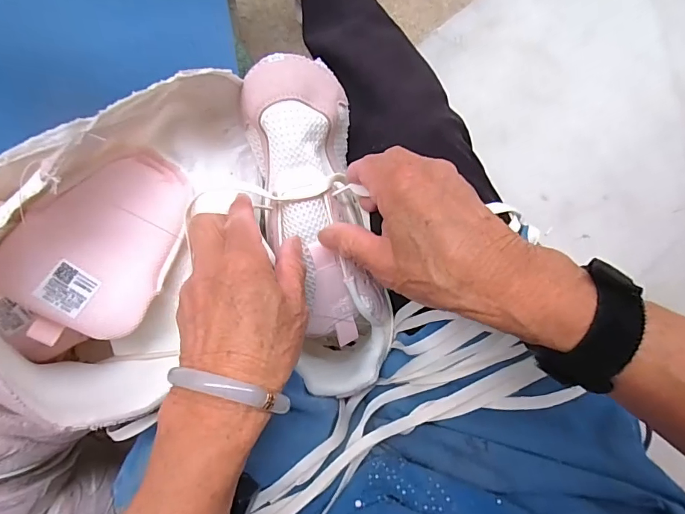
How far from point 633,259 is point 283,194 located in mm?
588

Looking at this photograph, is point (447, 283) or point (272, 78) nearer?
point (447, 283)

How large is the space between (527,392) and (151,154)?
291 millimetres

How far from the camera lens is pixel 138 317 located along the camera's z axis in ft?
0.883

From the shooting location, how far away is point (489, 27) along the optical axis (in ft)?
2.103

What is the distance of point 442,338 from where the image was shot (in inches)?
11.41

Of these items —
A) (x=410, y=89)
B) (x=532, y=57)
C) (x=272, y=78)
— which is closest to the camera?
(x=272, y=78)

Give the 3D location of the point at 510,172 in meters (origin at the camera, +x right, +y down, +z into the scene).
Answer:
(0.245, -0.124, 0.648)

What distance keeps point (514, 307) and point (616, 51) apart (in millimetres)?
612

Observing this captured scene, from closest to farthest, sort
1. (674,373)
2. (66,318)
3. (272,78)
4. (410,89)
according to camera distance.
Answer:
(674,373), (66,318), (272,78), (410,89)

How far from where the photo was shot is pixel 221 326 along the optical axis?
22.4 centimetres

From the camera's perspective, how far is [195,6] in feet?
1.646

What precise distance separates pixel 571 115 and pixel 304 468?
600 millimetres

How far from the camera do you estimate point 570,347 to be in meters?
0.197

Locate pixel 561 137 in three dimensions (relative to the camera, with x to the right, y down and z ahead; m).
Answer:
(0.316, -0.173, 0.639)

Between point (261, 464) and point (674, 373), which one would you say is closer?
point (674, 373)

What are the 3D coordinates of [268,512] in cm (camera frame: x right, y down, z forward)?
(-4.9, 16.7, 28.3)

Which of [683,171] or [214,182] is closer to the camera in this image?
[214,182]

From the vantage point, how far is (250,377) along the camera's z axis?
215mm

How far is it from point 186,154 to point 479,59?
50.8 cm

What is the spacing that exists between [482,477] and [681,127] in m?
0.640

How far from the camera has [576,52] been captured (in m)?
0.630

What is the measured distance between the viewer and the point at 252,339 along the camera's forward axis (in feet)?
0.726
